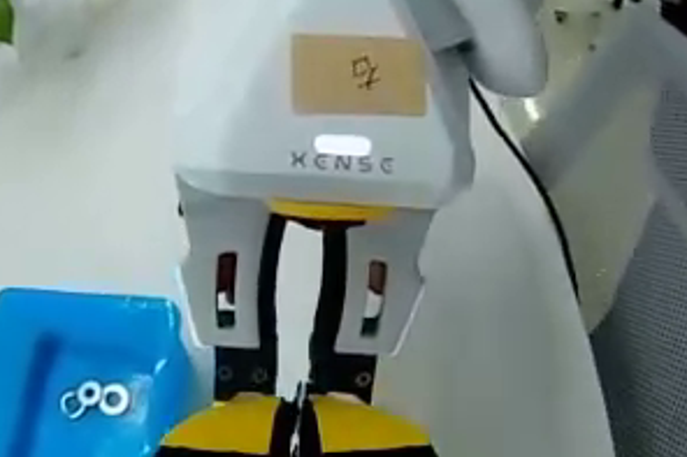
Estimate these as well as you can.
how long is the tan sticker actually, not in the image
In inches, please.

1.0 inches

